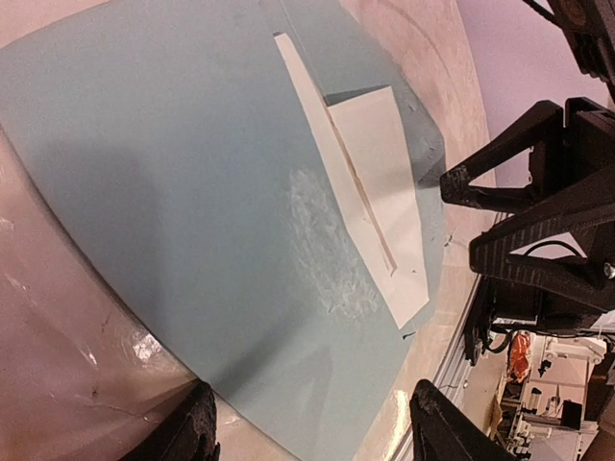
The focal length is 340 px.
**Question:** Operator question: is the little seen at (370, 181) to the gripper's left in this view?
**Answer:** no

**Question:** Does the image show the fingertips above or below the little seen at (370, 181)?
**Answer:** below

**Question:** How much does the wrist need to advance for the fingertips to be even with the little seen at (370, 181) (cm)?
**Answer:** ~9.1 cm

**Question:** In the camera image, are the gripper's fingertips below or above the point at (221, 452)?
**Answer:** above

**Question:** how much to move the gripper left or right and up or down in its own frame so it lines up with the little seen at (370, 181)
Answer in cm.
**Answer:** right by 2.9 cm, up by 3.8 cm

